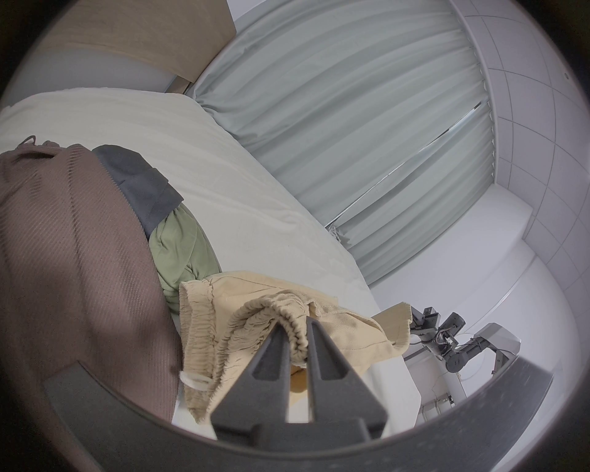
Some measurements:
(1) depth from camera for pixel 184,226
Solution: around 17.8 cm
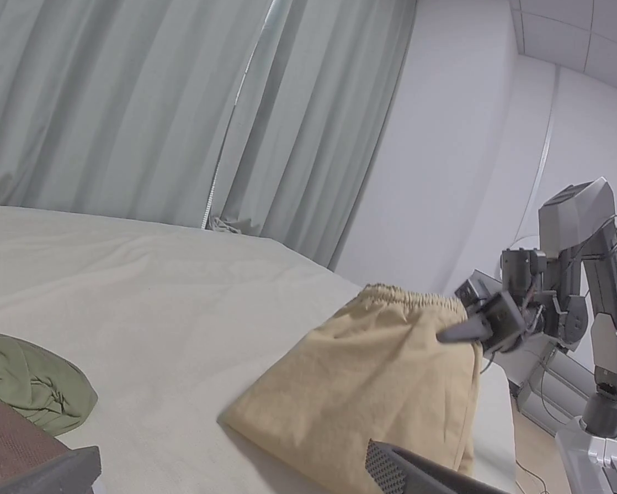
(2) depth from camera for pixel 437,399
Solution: around 23.8 cm
